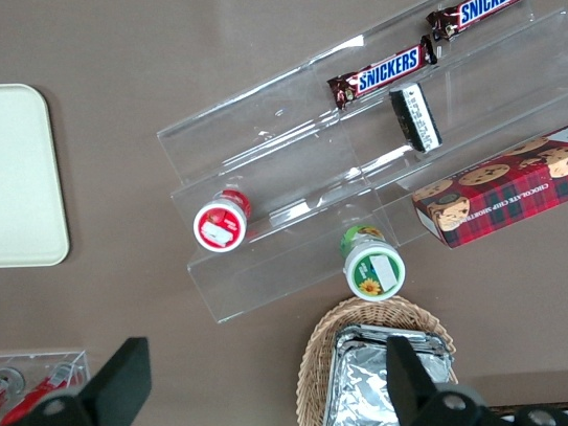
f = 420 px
range to the point at (111, 232) (cm):
60.8
dist the point at (256, 28) to the point at (236, 194) (cm):
22.1
farther item, the point at (236, 194) vs the point at (198, 305):
point at (198, 305)
depth difference (the point at (326, 308) farther than the point at (107, 23)) (cm):
9.2
camera-to-point at (256, 28) distance (cm):
52.8
the point at (442, 385) z-depth (cm):
52.8
the point at (111, 232) ↔ the point at (326, 308) distance (cm):
33.3
